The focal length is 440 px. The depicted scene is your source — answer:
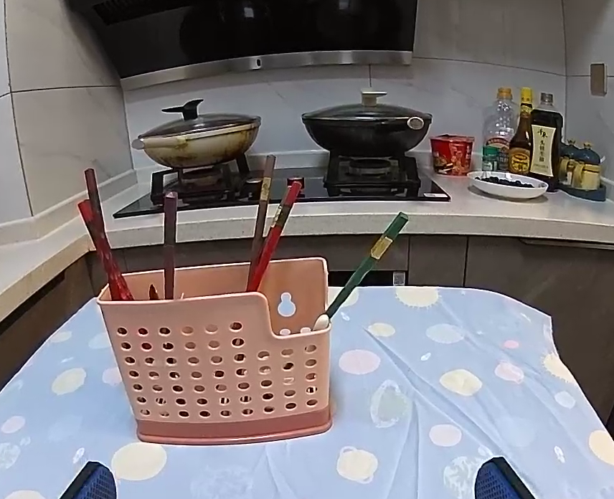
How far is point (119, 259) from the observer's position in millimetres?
917

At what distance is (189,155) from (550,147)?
3.029 ft

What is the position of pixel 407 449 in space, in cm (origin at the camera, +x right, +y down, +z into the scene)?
(8.9, 17.0, 35.0)

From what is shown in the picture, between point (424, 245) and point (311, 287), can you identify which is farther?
point (424, 245)

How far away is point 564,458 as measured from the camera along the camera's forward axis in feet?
1.053

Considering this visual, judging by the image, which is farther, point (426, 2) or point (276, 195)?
point (426, 2)

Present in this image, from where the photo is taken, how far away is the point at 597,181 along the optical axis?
1.031 meters

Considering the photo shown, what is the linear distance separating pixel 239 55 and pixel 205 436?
1.172 metres

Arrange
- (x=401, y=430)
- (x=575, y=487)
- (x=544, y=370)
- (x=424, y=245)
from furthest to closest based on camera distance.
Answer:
(x=424, y=245)
(x=544, y=370)
(x=401, y=430)
(x=575, y=487)

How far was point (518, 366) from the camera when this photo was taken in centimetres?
46.0

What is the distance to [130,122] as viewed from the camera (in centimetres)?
139.4

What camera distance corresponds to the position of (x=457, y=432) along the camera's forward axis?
0.366 meters

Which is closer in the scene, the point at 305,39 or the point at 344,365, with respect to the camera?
the point at 344,365

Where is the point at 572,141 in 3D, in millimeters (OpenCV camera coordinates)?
(778, -360, 1134)

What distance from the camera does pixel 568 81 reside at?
48.45 inches

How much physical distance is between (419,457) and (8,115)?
1.031 m

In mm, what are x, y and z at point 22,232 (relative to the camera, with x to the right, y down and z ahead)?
(-661, -72, 896)

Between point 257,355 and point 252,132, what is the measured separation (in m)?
0.872

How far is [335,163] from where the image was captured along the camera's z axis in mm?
1101

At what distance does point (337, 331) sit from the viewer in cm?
54.8

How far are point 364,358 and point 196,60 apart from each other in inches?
44.14

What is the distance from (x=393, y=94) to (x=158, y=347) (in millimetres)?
1206

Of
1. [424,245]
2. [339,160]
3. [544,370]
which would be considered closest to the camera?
[544,370]
